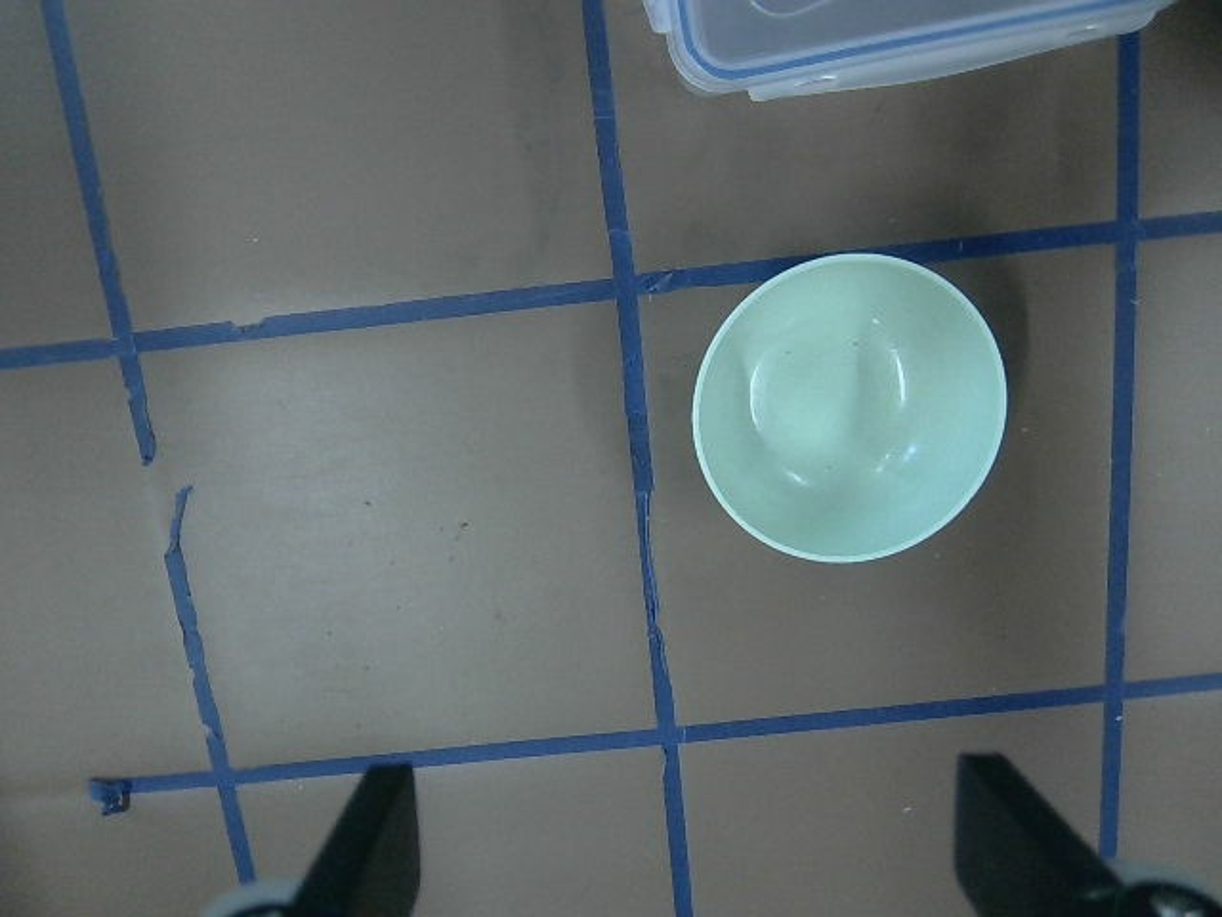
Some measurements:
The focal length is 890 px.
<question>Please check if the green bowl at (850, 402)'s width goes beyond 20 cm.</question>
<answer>No</answer>
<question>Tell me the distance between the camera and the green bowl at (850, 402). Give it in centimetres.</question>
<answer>43.8</answer>
